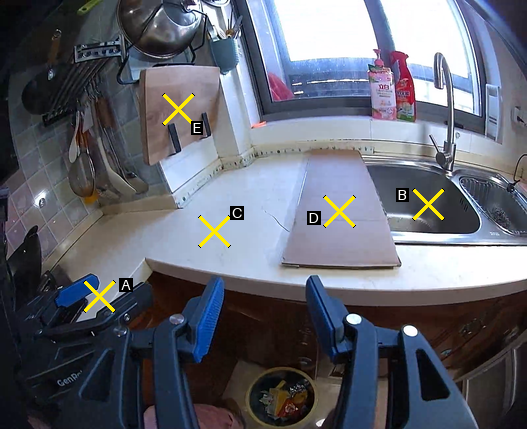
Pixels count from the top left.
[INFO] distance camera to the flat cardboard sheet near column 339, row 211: 34.0 centimetres
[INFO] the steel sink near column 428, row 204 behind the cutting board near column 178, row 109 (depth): 9.5 centimetres
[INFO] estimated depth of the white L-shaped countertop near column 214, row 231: 38.4 centimetres
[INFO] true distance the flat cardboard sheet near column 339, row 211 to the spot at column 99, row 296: 50.1 centimetres
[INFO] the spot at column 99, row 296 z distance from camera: 28.9 centimetres
